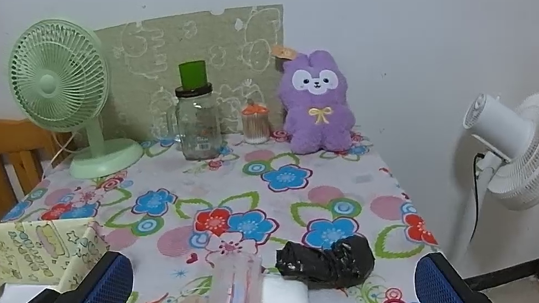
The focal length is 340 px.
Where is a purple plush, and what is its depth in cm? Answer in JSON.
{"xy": [321, 120], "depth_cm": 62.3}
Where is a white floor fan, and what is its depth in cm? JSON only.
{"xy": [531, 142], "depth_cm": 57.7}
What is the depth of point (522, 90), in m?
0.743
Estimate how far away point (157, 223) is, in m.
0.462
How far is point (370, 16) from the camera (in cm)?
67.8
